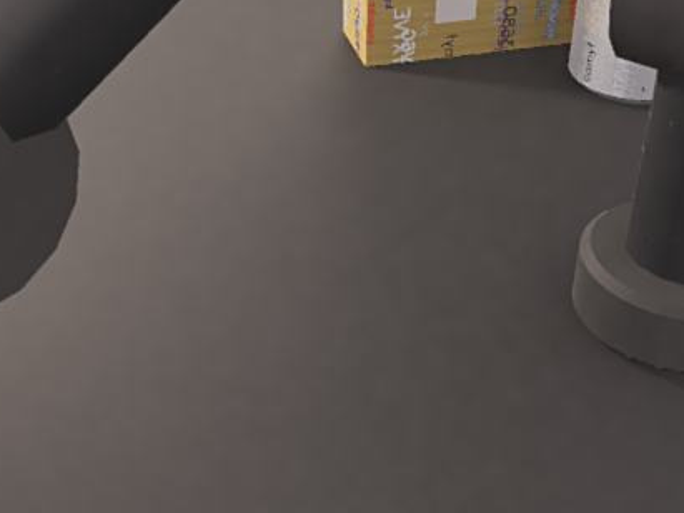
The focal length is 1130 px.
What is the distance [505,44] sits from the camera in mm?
745

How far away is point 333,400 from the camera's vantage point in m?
0.476

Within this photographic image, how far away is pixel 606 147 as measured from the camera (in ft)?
2.127

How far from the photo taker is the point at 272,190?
609 mm

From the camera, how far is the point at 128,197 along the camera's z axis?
603mm
